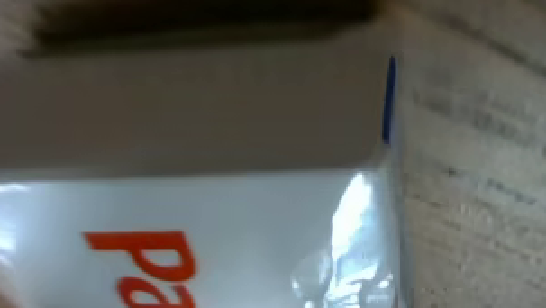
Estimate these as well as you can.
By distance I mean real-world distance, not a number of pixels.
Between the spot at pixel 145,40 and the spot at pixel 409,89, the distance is 34 mm.
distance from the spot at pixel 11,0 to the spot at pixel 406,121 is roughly 52 mm
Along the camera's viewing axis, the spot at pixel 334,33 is 65 mm out.
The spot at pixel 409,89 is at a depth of 76 mm.
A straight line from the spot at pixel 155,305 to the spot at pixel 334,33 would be 35 mm long.
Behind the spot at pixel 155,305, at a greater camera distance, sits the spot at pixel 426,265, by 37 mm.
